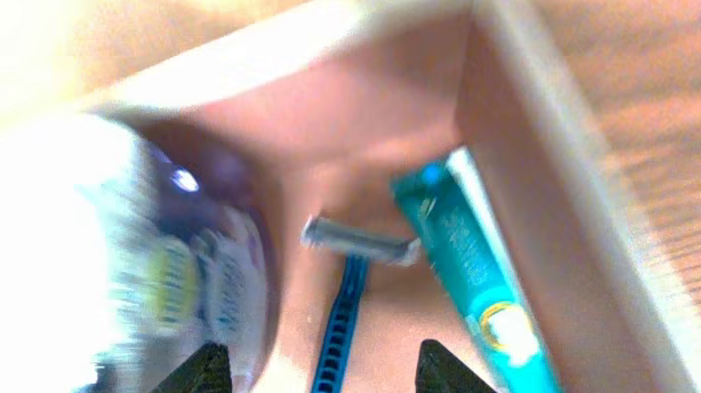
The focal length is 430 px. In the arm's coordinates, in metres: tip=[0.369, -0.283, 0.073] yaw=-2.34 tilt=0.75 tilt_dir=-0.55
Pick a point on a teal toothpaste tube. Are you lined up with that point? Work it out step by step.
Teal toothpaste tube: at (439, 195)
Going straight down, the gripper lands at: (346, 350)
Offset right in the image ≈ 0.038 m
Offset up in the image ≈ 0.059 m
Image right, in the arm's axes = (cos(yaw), sin(yaw)) = (cos(-2.34), sin(-2.34)) = (-0.696, -0.718)
Image up, in the arm's axes = (-sin(yaw), cos(yaw)) = (0.718, -0.696)
Move = offset right · image right + offset up · image up = 0.038 · (-0.696, -0.718) + 0.059 · (0.718, -0.696) = (0.016, -0.068) m
New position = tip + move = (0.369, -0.283) + (0.016, -0.068) = (0.385, -0.351) m
Distance to move = √(0.016² + (-0.068)²) = 0.070 m
Lined up (within 0.02 m)? 0.070 ≥ 0.02, so no
